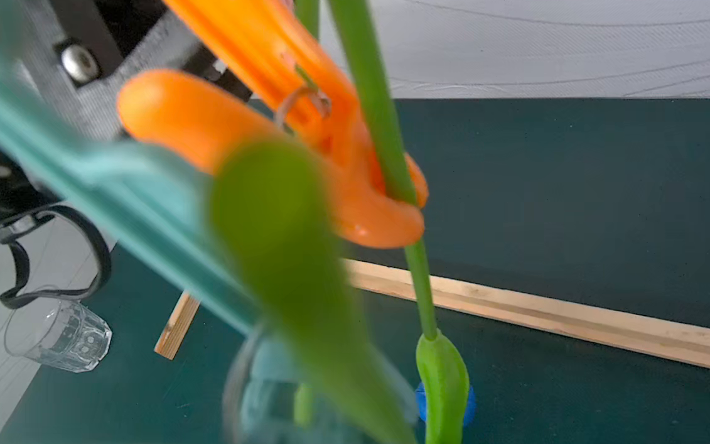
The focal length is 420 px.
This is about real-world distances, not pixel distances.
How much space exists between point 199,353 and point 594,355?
382mm

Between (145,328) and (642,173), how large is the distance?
563 millimetres

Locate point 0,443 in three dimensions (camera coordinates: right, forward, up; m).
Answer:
(-0.454, 0.464, -0.264)

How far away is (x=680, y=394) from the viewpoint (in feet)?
1.098

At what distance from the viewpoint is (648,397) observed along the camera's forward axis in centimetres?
33.8

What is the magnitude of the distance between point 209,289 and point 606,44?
518 millimetres

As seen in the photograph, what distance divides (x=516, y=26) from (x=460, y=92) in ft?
0.329

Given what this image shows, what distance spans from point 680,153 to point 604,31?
0.430 feet

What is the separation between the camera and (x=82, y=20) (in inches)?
3.75

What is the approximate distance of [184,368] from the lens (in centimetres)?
45.4

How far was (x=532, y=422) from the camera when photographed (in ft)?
1.134

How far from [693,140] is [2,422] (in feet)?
2.899

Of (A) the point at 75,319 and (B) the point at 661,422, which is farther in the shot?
(A) the point at 75,319

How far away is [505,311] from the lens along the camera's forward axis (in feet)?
1.232

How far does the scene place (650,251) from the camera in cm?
39.9

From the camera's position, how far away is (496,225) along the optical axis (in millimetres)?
453

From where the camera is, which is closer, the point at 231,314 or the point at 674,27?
the point at 231,314

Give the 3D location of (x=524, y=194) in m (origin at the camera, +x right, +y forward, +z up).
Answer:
(0.168, 0.464, 0.024)

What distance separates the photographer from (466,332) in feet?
1.301

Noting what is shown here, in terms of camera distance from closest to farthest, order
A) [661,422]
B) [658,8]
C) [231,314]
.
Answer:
[231,314] < [661,422] < [658,8]

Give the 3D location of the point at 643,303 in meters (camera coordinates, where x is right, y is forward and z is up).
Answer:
(0.228, 0.377, -0.063)

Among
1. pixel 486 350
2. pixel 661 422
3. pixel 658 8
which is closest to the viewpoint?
pixel 661 422

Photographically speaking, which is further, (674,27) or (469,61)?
(469,61)
